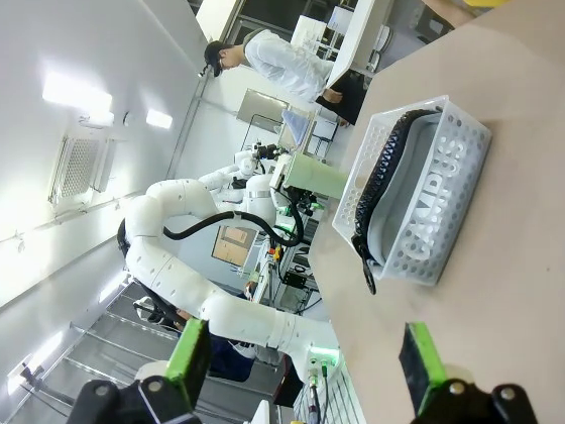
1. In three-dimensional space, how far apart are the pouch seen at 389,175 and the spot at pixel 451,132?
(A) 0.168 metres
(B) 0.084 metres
(B) 0.084 metres
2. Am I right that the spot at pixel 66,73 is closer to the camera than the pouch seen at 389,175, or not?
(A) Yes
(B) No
(B) No
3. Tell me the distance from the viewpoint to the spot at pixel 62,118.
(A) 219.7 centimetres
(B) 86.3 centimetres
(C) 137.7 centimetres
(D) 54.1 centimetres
(A) 219.7 centimetres
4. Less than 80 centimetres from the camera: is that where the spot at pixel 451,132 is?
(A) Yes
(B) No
(A) Yes
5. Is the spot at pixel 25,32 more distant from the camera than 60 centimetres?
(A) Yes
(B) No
(A) Yes
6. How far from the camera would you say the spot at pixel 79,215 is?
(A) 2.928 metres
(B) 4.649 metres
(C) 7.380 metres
(A) 2.928 metres
